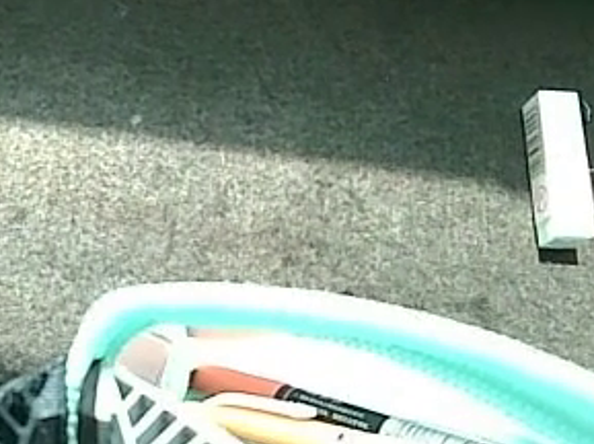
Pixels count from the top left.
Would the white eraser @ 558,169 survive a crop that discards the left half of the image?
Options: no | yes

yes

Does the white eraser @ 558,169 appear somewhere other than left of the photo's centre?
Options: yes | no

yes

